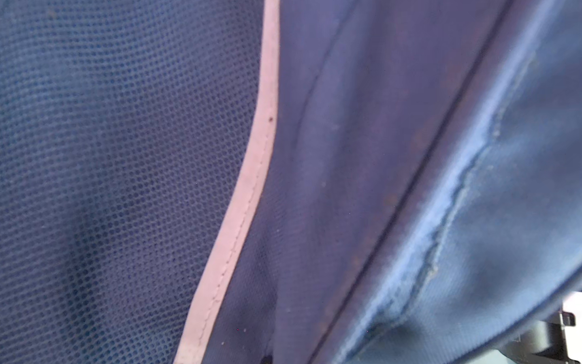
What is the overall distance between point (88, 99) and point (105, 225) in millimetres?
35

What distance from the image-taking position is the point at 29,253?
7.5 centimetres

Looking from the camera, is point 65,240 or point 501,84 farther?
point 65,240

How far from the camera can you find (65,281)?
0.259ft

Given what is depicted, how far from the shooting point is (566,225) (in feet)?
0.180

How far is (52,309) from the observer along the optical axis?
7.8 centimetres

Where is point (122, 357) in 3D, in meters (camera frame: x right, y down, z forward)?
(-0.061, 0.059, 0.090)

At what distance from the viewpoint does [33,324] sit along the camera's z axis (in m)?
0.077

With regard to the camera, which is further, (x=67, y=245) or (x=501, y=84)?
(x=67, y=245)

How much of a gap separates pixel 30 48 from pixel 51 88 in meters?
0.010

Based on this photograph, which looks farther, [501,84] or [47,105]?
[47,105]

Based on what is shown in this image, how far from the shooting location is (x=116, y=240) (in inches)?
3.36

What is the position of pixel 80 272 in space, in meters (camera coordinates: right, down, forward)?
(-0.067, 0.027, 0.081)

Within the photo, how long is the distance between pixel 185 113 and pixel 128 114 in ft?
0.054

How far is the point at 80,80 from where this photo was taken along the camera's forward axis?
81 millimetres

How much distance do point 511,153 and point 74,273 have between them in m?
0.117

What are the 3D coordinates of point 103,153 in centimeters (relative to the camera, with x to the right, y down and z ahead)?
(-5.7, -0.8, 8.2)

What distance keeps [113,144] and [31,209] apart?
28 millimetres

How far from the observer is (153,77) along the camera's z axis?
0.284 feet

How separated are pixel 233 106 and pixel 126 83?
32 mm

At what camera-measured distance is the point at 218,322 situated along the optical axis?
106 millimetres
